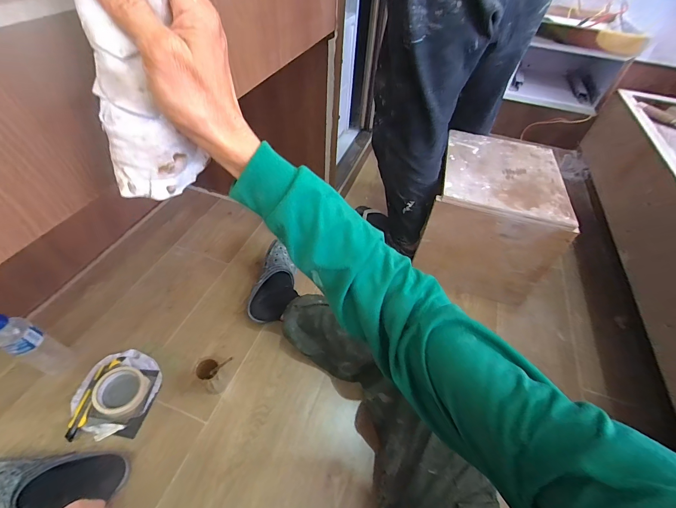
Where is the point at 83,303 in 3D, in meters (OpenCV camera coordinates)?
(-0.691, 0.135, 0.846)

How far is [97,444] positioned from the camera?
638 millimetres

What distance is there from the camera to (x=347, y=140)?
131.4 centimetres

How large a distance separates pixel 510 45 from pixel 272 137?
64.7 centimetres

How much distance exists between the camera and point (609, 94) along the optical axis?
1049mm

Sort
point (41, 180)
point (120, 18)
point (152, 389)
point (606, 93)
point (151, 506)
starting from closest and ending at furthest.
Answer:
1. point (120, 18)
2. point (41, 180)
3. point (151, 506)
4. point (152, 389)
5. point (606, 93)

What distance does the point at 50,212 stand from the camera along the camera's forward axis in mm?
249

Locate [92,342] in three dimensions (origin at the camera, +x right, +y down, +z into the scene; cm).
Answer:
(-61.2, 22.1, 77.7)

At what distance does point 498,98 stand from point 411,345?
854mm

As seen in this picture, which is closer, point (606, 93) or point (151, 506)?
point (151, 506)

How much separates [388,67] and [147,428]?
0.947 metres

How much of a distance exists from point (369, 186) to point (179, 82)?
1.096m

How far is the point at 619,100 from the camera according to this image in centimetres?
102.0

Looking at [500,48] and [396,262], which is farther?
[500,48]

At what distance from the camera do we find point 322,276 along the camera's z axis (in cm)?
30.8

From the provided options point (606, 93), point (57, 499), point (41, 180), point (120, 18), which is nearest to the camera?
point (120, 18)

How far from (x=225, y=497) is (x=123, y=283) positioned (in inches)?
25.40

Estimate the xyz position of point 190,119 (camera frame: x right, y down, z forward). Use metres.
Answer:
(-0.105, -0.096, 0.222)

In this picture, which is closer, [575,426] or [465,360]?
[575,426]

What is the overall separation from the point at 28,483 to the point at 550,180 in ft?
4.129

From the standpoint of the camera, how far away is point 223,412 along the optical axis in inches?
27.28

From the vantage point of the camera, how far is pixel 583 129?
3.947ft

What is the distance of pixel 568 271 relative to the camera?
3.225ft
